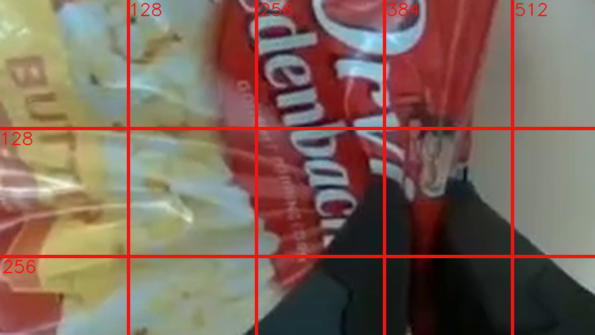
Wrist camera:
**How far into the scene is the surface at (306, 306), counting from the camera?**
Maybe 6.8 cm.

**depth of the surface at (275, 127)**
Depth: 11.2 cm.

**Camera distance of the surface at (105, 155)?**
Looks like 11.8 cm.

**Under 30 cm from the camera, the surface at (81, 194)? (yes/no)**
yes

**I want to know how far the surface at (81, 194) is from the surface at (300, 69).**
I get 4.4 cm.

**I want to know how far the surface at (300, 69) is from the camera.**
Maybe 10.7 cm.

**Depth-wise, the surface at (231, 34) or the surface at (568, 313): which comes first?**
It's the surface at (568, 313).

